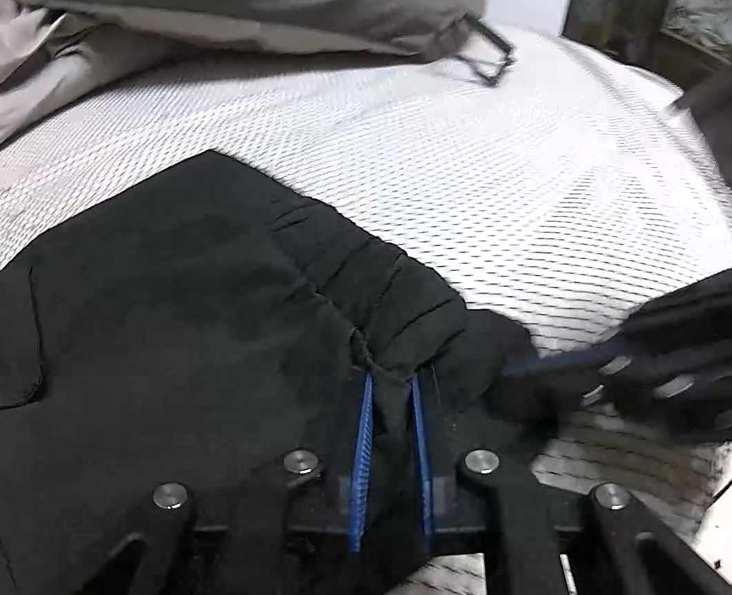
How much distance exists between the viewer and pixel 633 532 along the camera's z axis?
5.8 centimetres

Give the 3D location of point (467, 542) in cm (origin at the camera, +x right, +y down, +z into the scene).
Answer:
(1.9, 4.7, 7.1)

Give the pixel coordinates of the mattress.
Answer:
(541, 180)

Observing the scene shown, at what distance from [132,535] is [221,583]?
22mm

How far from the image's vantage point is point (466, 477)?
0.262ft

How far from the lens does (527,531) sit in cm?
6.3

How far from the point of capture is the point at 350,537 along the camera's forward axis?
0.070 m

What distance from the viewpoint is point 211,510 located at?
71mm

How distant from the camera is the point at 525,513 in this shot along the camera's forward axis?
0.067m

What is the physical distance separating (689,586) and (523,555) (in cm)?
3.2

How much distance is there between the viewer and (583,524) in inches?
2.59

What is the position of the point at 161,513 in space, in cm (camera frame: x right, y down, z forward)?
(-3.9, 4.1, 6.6)

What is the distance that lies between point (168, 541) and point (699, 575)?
9.3 cm

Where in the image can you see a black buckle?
(489, 56)

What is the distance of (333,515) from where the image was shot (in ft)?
0.240
